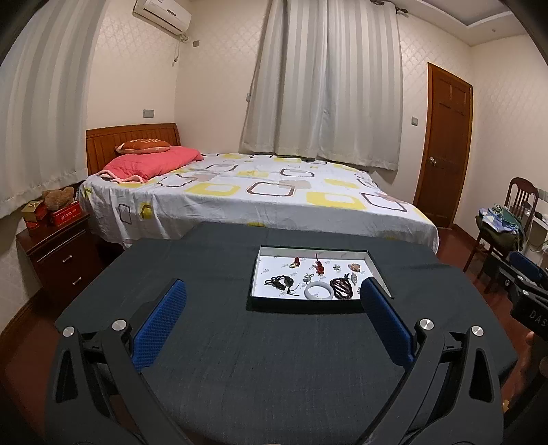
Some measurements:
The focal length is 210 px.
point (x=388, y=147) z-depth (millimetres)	1903
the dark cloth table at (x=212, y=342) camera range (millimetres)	332
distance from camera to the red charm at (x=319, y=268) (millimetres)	553
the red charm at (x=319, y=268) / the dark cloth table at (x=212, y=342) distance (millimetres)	338
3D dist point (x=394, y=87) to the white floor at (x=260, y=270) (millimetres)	2298
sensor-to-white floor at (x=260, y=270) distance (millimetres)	542
